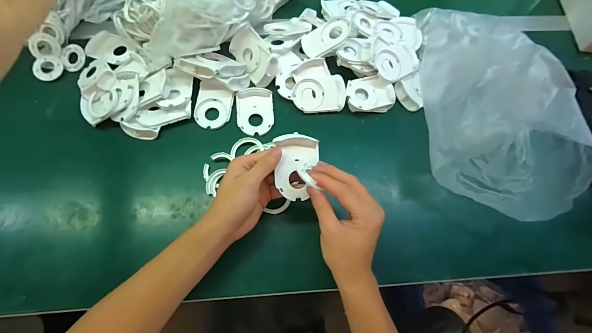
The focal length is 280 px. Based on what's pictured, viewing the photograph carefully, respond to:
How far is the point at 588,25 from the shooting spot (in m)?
0.548

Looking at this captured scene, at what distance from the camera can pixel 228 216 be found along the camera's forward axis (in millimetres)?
312

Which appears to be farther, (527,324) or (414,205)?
(527,324)

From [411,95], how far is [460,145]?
0.162 metres

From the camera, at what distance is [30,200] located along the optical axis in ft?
1.311

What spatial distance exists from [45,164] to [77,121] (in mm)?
77

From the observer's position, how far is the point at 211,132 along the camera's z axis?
0.451 m

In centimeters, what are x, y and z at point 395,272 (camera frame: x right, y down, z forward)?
(13.1, 13.9, 37.2)

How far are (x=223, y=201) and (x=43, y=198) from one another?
290 mm

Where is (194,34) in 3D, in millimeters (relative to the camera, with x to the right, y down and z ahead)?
(-156, -203, 436)

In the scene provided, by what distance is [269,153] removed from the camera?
339 millimetres

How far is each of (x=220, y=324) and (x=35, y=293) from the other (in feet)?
0.911

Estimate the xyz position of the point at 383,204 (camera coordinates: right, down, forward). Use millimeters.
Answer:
(128, 55, 415)

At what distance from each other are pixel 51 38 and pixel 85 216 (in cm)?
32.6

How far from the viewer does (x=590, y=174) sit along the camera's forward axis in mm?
344

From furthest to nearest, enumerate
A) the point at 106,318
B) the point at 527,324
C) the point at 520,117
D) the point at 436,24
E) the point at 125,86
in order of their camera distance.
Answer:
the point at 527,324 → the point at 436,24 → the point at 125,86 → the point at 520,117 → the point at 106,318

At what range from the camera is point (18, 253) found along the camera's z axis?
1.203 ft

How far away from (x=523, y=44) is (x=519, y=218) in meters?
0.238

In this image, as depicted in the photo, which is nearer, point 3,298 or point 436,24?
point 3,298

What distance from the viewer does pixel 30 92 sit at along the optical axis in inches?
18.26

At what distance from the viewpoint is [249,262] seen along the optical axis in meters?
0.377

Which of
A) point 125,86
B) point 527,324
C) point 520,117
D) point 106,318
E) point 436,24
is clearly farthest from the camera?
point 527,324

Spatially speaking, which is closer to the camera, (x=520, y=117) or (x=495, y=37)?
(x=520, y=117)
